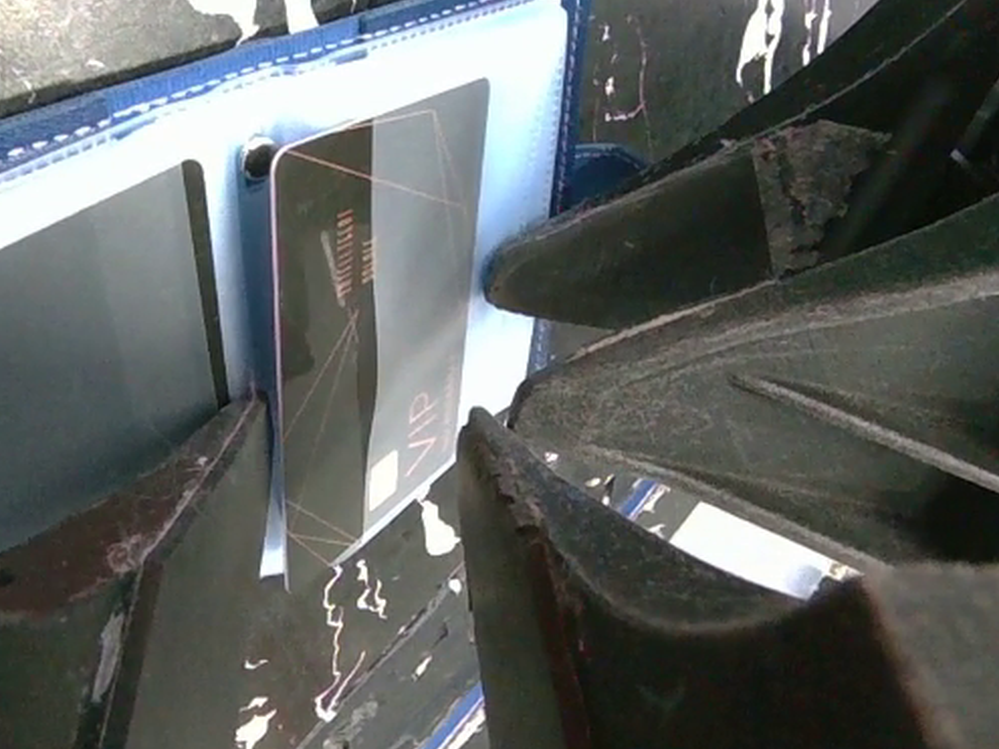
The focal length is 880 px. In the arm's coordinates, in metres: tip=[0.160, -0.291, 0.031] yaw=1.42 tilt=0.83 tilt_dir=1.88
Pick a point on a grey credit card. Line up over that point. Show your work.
Grey credit card: at (376, 182)
Going straight down, the gripper lands at: (335, 401)
Gap right in the picture ≈ 0.011 m
Gap up in the picture ≈ 0.038 m
Picture right, in the arm's axes = (cos(yaw), sin(yaw)) = (cos(1.42), sin(1.42)) = (0.150, 0.989)
Picture up, in the arm's axes = (-sin(yaw), cos(yaw)) = (-0.989, 0.150)
Move = gap right × picture right + gap up × picture up = 0.011 × (0.150, 0.989) + 0.038 × (-0.989, 0.150) = (-0.036, 0.017) m
Target = tip + move = (0.160, -0.291) + (-0.036, 0.017) = (0.124, -0.274) m
Distance to move = √((-0.036)² + 0.017²) = 0.040 m
Lined up to begin with (within 0.02 m)? 0.040 ≥ 0.02, so no
